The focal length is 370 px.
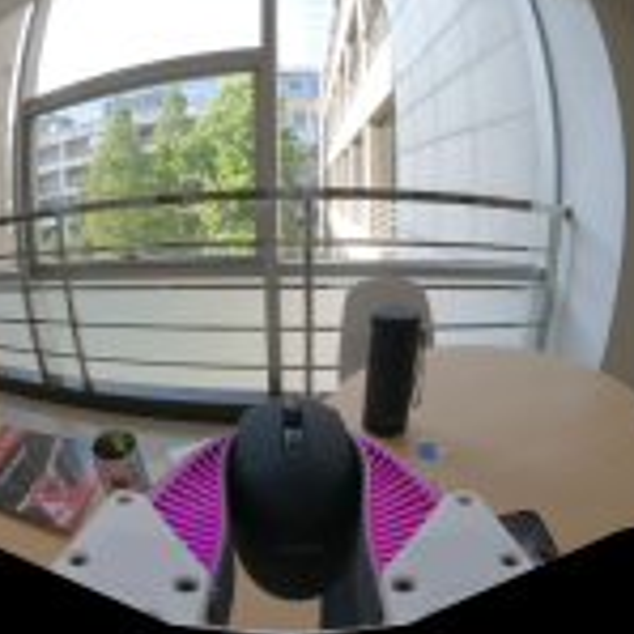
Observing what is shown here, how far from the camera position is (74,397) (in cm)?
189.3

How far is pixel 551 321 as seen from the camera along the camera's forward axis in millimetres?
1823

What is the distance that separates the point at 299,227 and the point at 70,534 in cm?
145.5

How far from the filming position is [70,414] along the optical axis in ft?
6.069

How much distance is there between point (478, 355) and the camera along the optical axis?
89.1cm

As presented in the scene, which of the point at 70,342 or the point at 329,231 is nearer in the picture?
the point at 329,231

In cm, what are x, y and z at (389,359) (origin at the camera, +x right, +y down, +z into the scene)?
(11.1, 6.5, 56.1)

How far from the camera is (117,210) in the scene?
1628 mm

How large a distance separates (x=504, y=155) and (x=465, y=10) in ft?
4.460

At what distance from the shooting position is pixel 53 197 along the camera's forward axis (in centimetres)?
164.7

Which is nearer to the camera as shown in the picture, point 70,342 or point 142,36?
point 142,36

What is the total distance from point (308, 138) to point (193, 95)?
64.8 centimetres

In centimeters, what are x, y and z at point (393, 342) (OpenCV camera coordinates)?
(11.6, 3.9, 55.2)

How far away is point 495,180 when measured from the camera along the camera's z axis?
2270 mm

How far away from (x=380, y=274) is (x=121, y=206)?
131.4 cm

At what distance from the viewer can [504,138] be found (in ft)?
6.755

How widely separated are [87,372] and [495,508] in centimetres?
214.8

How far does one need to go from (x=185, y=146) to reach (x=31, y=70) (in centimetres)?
130.2

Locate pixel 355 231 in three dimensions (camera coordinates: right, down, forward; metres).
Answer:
(0.187, -0.405, 1.745)

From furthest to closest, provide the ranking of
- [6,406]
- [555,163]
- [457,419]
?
[6,406] → [555,163] → [457,419]

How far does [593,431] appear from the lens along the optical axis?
1.758ft

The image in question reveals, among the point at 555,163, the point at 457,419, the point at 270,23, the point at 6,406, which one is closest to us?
the point at 457,419
